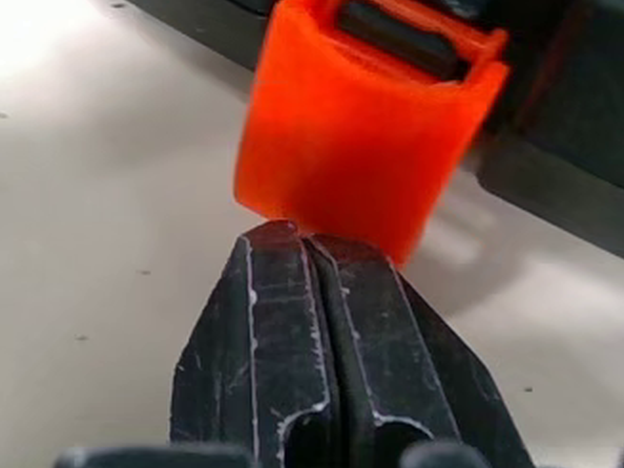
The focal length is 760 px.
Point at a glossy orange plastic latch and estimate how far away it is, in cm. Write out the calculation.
Pixel: (357, 138)
Edges: (259, 64), (459, 159)
Apparent span = sqrt((459 - 259)^2 + (159 - 64)^2) = 221 px
Real span ≈ 2.8 cm
Depth = focal length * real span / apparent span = 760 * 2.8 / 221 = 9.6 cm
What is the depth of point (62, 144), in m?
0.140
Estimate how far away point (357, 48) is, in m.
0.093
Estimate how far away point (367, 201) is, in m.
0.107
